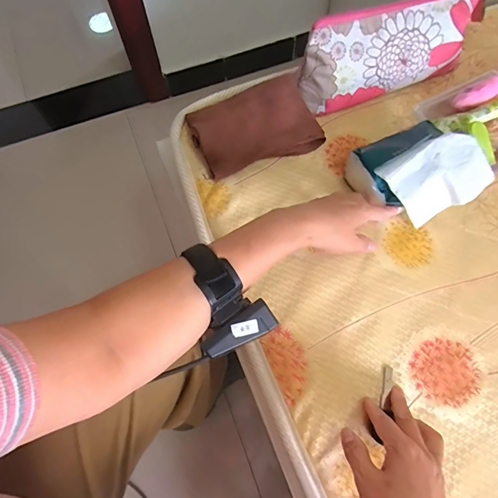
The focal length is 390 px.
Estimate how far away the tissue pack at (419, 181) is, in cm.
46.4
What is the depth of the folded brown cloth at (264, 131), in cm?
50.9
